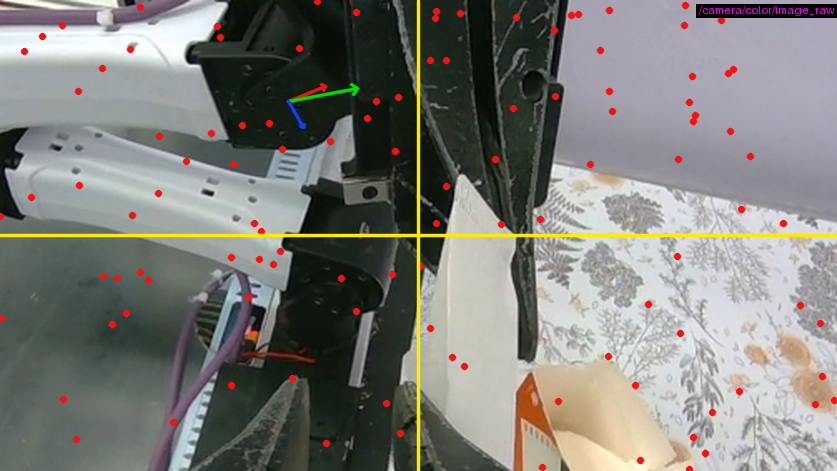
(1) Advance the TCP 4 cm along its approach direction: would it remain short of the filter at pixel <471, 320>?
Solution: no
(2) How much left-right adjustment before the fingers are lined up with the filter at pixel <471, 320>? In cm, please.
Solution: 3.2 cm to the right, approximately.
